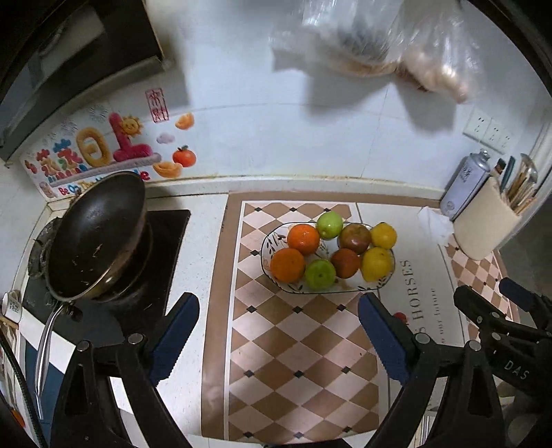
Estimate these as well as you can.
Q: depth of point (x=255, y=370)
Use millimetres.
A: Around 295 mm.
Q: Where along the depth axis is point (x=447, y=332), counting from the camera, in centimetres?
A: Around 30.6 cm.
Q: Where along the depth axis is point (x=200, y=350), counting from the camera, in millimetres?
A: Around 309 mm.
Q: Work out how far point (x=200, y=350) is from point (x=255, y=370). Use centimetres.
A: Around 10.0 cm.
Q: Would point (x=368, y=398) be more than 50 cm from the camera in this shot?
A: No.
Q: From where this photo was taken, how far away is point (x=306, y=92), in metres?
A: Around 0.325 m.
